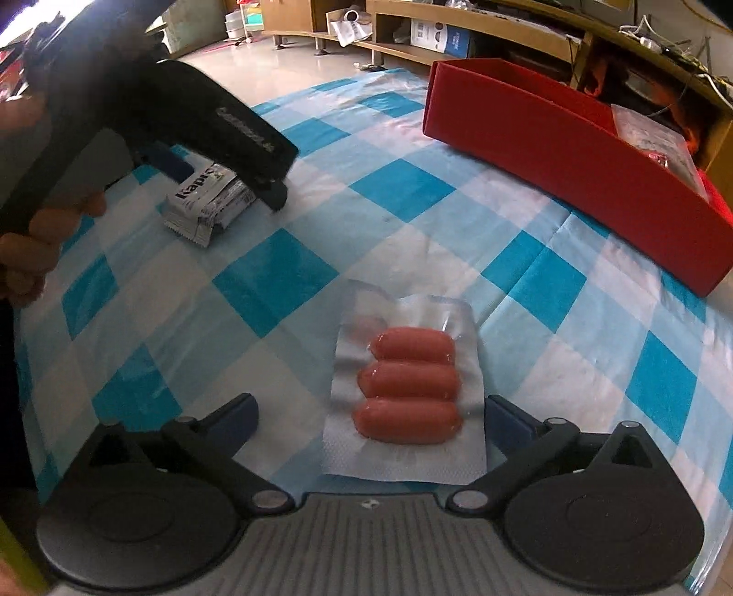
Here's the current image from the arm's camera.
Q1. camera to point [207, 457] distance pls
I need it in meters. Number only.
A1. 0.069

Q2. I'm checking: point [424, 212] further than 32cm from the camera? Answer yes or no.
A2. no

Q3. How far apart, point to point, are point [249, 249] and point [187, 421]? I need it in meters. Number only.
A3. 0.133

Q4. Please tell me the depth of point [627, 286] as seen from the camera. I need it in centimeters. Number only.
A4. 18.4

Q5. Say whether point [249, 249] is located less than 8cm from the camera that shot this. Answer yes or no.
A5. no

